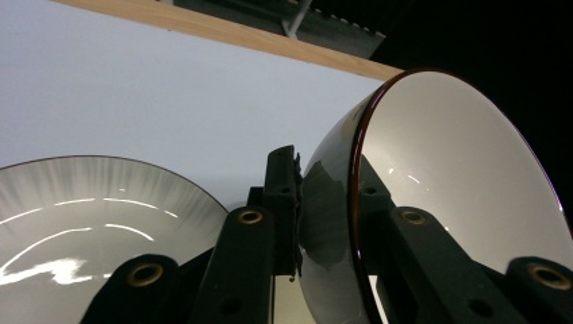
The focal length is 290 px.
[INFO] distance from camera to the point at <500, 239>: 16.4 centimetres.
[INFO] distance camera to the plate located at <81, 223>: 17.9 centimetres.
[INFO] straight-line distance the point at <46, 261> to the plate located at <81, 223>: 2.5 centimetres.
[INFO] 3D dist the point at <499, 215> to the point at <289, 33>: 183.5 centimetres.
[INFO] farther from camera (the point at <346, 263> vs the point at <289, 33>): The point at <289, 33>.
